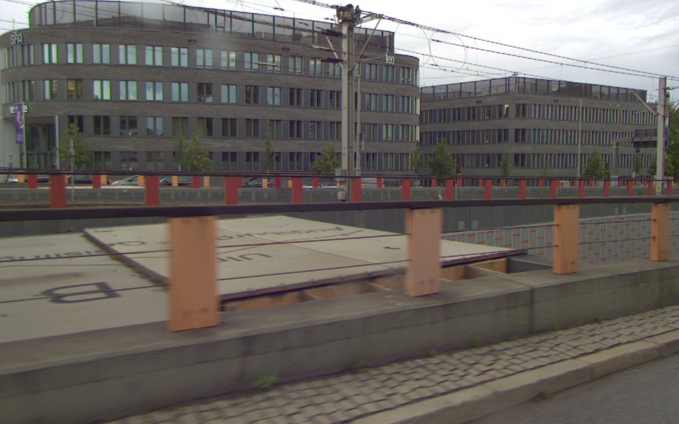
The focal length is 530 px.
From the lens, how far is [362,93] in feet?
217

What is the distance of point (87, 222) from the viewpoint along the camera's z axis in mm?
9805

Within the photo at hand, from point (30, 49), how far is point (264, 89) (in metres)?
24.9

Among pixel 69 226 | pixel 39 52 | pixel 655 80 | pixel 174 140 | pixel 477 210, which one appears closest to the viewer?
pixel 69 226

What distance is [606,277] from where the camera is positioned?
572 centimetres

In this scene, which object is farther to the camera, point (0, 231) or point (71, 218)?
point (71, 218)

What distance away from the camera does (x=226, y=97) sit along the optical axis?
2281 inches

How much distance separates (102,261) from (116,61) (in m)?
53.2

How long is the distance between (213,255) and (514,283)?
282 centimetres

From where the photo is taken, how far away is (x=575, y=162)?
7230 centimetres

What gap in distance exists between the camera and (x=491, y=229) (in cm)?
1917

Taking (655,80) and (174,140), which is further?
(174,140)

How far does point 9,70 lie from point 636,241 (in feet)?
194

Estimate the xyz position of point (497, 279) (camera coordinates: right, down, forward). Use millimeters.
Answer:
(1407, 578, 4822)

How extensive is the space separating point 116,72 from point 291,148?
22557 millimetres

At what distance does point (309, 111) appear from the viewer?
205ft

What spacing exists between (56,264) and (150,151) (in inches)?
2060

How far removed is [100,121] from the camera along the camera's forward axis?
2118 inches

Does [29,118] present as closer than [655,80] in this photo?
No

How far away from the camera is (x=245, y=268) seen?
5738mm

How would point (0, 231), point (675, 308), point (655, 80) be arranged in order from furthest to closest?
point (655, 80) > point (0, 231) > point (675, 308)

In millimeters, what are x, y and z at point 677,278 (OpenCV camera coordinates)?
(4098, 769, 6719)

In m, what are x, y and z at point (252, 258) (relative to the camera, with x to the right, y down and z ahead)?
(-1.05, 0.53, 6.23)
